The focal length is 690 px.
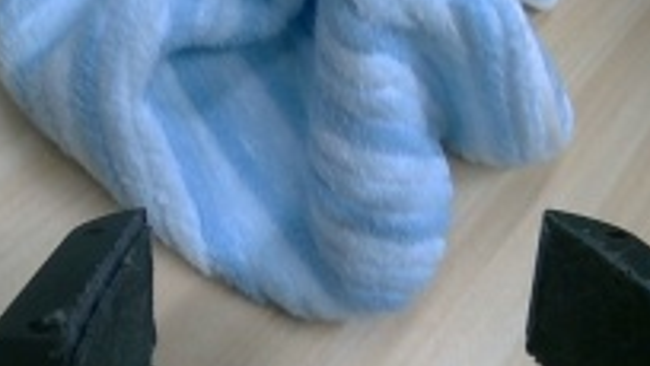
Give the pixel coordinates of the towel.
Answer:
(310,42)

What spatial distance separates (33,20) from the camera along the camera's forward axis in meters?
0.152

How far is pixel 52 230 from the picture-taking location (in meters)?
0.151

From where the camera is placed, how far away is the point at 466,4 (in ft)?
0.457

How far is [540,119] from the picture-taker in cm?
17.3

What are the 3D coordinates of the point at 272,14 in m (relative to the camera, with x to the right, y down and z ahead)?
(-0.012, -0.038, 0.159)

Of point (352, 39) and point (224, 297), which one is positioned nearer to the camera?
point (352, 39)

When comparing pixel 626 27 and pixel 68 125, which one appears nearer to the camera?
pixel 68 125

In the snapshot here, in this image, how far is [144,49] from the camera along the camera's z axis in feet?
0.466

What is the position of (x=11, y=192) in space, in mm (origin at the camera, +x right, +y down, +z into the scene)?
(-70, 2, 151)

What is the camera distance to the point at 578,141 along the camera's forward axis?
0.768 ft

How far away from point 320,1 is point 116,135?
0.169 feet

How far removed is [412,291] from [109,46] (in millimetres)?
85

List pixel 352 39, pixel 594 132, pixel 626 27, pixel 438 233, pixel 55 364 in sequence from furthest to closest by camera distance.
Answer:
pixel 626 27 → pixel 594 132 → pixel 438 233 → pixel 352 39 → pixel 55 364

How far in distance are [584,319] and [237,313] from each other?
9.0 centimetres

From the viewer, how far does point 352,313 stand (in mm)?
160

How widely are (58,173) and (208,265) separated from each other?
1.62 inches

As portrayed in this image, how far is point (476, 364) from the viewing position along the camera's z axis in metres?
0.180
